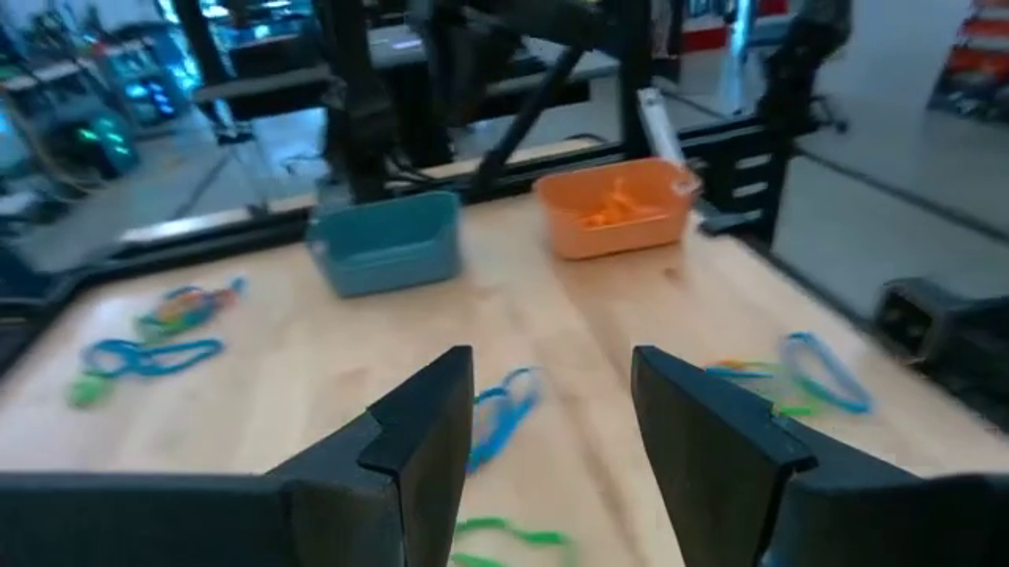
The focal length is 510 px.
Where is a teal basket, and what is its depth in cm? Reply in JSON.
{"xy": [383, 244], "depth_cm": 58.0}
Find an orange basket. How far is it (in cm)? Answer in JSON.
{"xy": [618, 205], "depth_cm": 56.9}
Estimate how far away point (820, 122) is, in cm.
72.5
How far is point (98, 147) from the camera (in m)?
3.919
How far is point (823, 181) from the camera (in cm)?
237.6
